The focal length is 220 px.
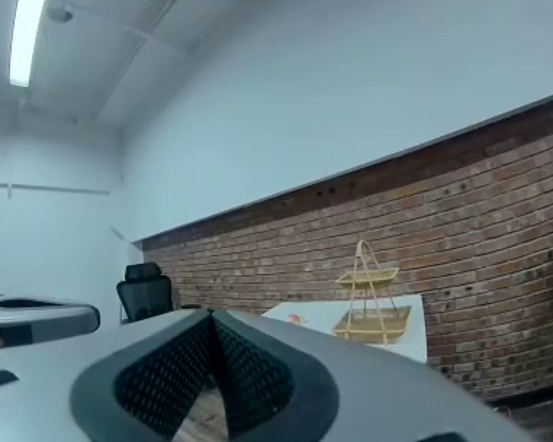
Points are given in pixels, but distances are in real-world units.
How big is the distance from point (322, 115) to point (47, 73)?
2.856 metres

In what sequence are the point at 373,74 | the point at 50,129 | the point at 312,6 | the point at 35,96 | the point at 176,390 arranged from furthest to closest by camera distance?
the point at 50,129 > the point at 35,96 > the point at 312,6 > the point at 373,74 > the point at 176,390

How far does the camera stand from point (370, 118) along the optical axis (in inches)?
40.72

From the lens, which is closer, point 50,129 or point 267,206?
point 267,206

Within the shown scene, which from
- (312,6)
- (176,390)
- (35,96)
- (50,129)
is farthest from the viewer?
(50,129)

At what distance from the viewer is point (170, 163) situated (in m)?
1.890

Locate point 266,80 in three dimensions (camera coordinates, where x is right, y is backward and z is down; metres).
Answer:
(-0.027, -1.315, -0.932)

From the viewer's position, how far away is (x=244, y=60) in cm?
139.8

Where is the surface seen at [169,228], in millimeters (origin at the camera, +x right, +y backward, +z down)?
(-997, -1900, 83)

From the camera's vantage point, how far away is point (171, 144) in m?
1.883

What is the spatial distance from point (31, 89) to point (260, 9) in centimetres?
273.7

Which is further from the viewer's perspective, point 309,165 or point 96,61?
point 96,61

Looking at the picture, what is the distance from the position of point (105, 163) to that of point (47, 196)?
0.926 metres

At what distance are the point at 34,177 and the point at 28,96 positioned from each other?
1071mm

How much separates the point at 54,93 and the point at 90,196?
1442 millimetres

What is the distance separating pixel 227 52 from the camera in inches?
58.53

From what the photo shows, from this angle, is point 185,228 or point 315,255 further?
point 185,228

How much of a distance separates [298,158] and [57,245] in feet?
9.152

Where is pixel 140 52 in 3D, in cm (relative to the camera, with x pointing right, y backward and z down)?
(-125.7, -152.8, -168.8)

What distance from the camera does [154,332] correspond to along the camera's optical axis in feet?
0.254

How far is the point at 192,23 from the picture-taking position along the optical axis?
4.784ft

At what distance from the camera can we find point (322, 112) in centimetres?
115.2

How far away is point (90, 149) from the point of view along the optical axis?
219.6cm
